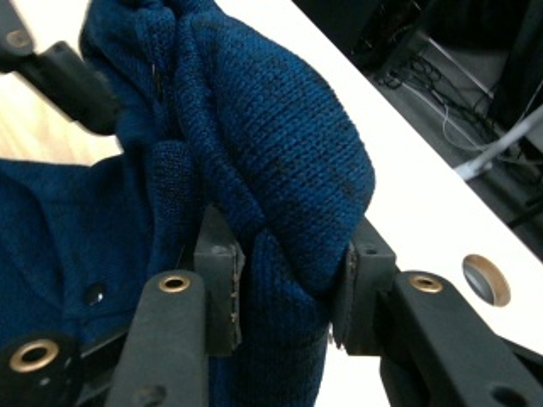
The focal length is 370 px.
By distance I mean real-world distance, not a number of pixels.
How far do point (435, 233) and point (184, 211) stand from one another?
29.9cm

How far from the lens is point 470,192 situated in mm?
408

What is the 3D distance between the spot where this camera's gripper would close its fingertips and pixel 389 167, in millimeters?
294

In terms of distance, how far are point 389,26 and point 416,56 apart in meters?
0.357

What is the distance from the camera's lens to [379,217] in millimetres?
331

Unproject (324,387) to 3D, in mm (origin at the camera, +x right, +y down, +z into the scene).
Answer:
(32, 113, 228)

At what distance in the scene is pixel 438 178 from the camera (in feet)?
1.308

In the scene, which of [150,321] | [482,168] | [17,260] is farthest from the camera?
[482,168]

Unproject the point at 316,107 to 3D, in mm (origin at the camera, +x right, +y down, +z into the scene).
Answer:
(10, -21, 80)

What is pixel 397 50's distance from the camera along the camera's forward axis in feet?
5.859

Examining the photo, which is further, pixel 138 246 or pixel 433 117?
pixel 433 117

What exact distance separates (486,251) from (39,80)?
1.249ft

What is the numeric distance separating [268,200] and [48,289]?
0.567 feet

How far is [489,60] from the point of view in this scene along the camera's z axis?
2.004m

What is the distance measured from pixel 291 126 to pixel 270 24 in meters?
0.421

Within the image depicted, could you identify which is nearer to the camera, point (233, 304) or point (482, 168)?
point (233, 304)

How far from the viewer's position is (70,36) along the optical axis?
0.315m

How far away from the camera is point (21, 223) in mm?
204

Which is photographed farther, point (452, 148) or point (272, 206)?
point (452, 148)

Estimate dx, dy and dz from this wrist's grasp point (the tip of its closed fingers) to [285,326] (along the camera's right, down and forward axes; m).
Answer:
(0.002, 0.022, -0.028)

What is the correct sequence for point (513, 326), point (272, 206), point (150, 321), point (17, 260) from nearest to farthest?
point (150, 321)
point (272, 206)
point (17, 260)
point (513, 326)

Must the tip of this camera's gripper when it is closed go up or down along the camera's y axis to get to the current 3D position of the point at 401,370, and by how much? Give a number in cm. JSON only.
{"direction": "down", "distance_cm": 2.5}

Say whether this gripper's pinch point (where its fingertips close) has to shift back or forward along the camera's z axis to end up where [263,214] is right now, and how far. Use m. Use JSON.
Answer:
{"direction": "back", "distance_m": 0.029}

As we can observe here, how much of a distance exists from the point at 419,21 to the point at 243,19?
1.574m

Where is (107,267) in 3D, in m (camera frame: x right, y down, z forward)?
(-0.096, 0.037, 0.209)

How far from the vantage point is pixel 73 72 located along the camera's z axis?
11.9 cm

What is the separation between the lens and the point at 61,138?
25.6 centimetres
